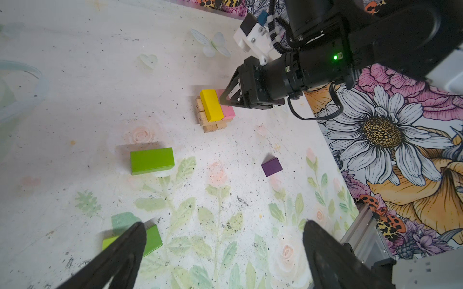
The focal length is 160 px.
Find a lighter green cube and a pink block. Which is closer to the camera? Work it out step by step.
Lighter green cube: pixel (150, 160), depth ≈ 24.6 cm
Pink block: pixel (227, 109), depth ≈ 33.6 cm
Comparison: 24.6 < 33.6
Answer: lighter green cube
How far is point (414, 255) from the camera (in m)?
0.51
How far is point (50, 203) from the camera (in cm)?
20.2
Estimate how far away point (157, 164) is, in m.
0.25
